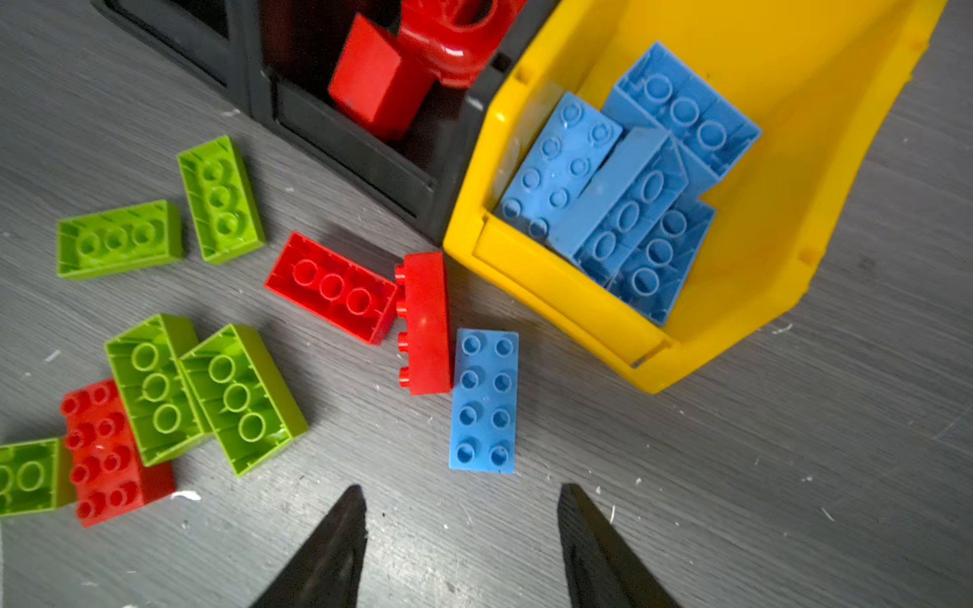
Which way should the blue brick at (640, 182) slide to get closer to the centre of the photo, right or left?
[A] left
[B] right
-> [A]
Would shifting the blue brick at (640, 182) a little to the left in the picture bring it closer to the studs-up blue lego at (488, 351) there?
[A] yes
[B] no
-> [A]
